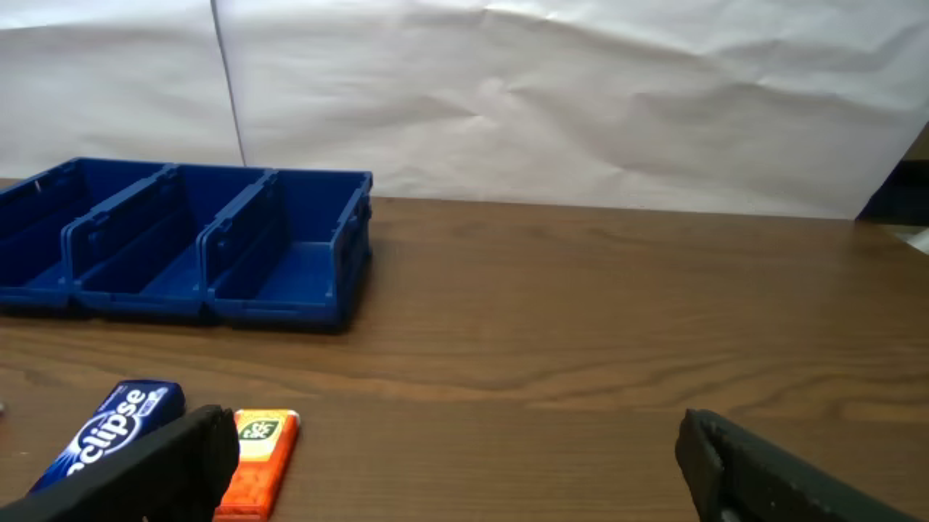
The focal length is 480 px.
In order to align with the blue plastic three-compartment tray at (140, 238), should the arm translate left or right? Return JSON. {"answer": "left"}
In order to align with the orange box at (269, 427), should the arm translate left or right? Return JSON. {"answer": "left"}
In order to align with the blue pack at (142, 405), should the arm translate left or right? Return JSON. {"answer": "left"}
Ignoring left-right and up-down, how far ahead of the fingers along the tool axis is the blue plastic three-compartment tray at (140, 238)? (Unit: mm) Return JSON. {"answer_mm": 298}
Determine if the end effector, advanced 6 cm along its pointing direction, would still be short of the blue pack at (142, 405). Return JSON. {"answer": true}
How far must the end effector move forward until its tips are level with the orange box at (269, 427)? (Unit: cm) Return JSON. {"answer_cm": 12.7}
